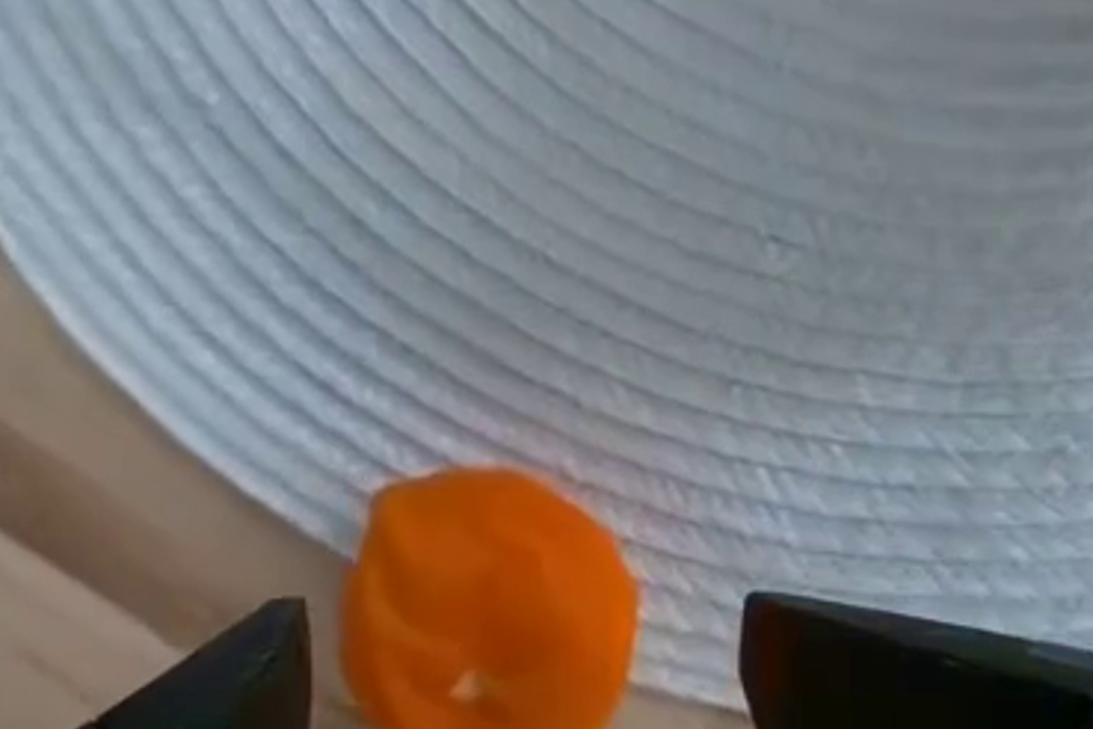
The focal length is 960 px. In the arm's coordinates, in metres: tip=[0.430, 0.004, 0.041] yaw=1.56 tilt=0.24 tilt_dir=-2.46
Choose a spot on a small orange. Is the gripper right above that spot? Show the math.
Small orange: at (487, 623)
Going straight down, the gripper lands at: (541, 594)
Offset right in the image ≈ -0.007 m
Offset up in the image ≈ -0.004 m
Image right, in the arm's axes = (cos(yaw), sin(yaw)) = (cos(1.56), sin(1.56)) = (0.011, 1.000)
Image up, in the arm's axes = (-sin(yaw), cos(yaw)) = (-1.000, 0.011)
Move = offset right × image right + offset up × image up = -0.007 × (0.011, 1.000) + (-0.004) × (-1.000, 0.011) = (0.004, -0.007) m
Target = tip + move = (0.430, 0.004) + (0.004, -0.007) = (0.434, -0.003) m
Length of the move = √(0.004² + (-0.007)²) = 0.008 m
Lined up (within 0.02 m)? 0.008 < 0.02, so yes
